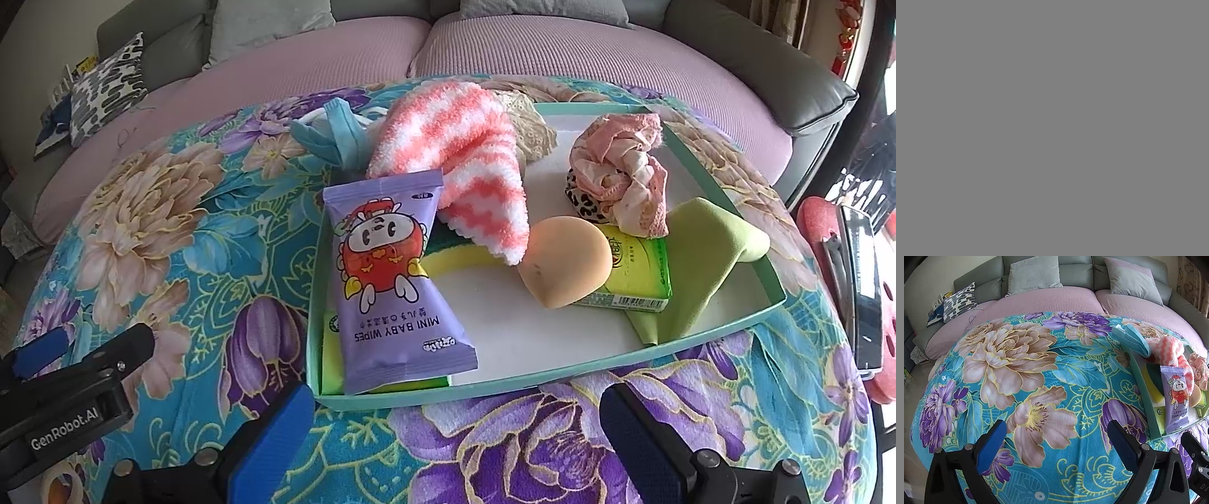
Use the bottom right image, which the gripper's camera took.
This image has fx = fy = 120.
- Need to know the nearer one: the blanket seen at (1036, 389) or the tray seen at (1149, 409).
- The tray is nearer the lens.
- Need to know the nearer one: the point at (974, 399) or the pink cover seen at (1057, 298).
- The point at (974, 399) is nearer the lens.
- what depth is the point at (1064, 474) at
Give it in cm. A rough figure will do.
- Maybe 13 cm.
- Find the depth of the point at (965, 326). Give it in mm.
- Maybe 576 mm.
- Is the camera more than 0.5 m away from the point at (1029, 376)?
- No
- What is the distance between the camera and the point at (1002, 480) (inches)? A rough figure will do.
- The point at (1002, 480) sits about 5 in away.
